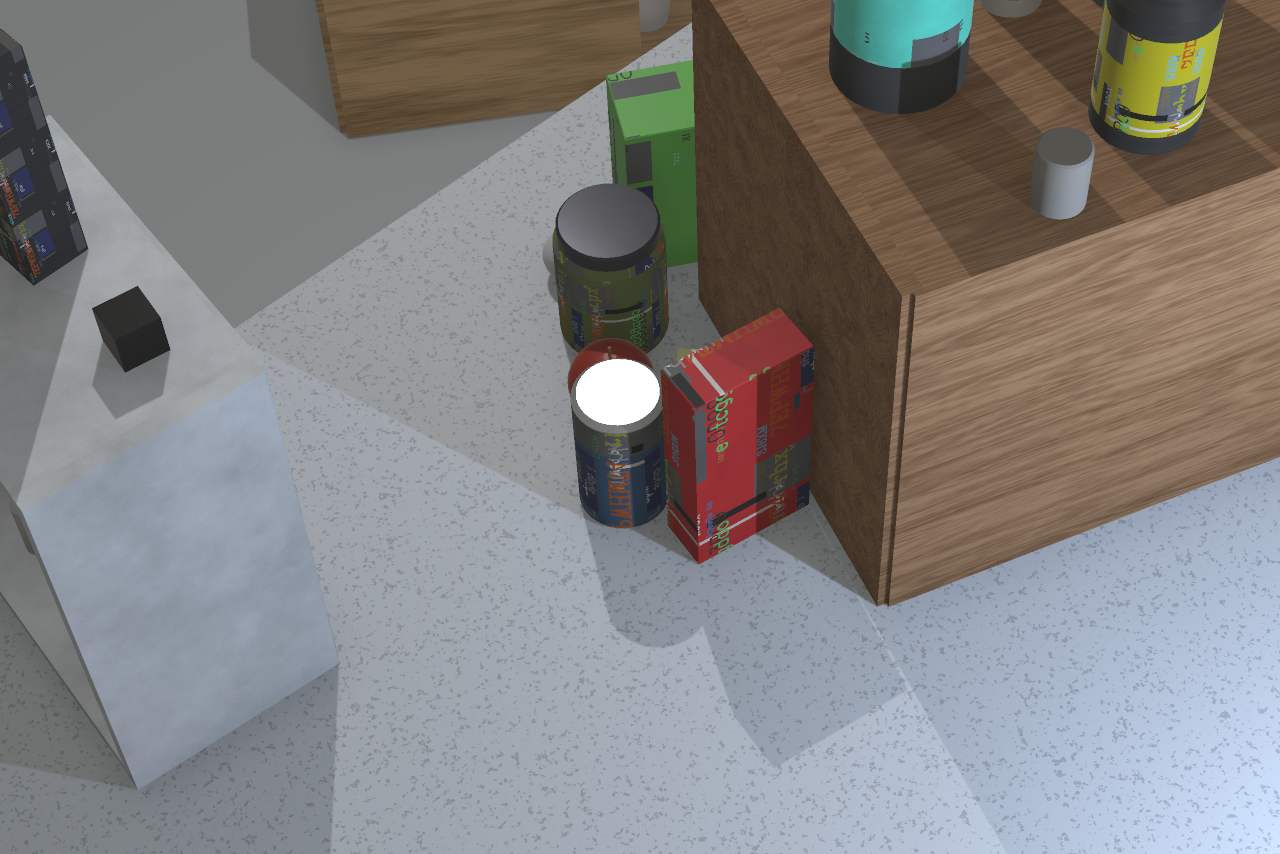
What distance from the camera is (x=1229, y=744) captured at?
1.609 m

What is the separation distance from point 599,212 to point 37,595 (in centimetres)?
48.8

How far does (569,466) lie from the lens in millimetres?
1768

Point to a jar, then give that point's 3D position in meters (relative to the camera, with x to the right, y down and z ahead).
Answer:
[611,267], at (-0.021, -0.116, 1.736)

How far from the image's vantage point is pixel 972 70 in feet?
5.016

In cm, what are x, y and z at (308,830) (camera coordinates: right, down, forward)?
(-22.0, 26.8, 159.4)

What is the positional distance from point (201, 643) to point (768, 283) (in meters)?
0.459

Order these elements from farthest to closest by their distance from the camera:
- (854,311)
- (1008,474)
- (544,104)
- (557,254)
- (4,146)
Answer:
(544,104)
(557,254)
(1008,474)
(854,311)
(4,146)

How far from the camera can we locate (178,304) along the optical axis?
4.750 feet

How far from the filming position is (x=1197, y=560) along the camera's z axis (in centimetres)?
169.9

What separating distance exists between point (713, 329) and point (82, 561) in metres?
0.593

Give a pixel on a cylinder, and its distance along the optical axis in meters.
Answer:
[1061,172], 1.415 meters

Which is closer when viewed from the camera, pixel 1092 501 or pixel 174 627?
pixel 174 627

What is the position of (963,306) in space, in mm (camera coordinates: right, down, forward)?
(195, -73, 1444)

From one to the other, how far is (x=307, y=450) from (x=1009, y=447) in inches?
20.89

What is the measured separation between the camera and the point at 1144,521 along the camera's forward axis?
1.720 m

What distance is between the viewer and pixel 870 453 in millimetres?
1579

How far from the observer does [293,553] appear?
1.551 m

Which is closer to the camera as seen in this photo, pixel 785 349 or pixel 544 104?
pixel 785 349
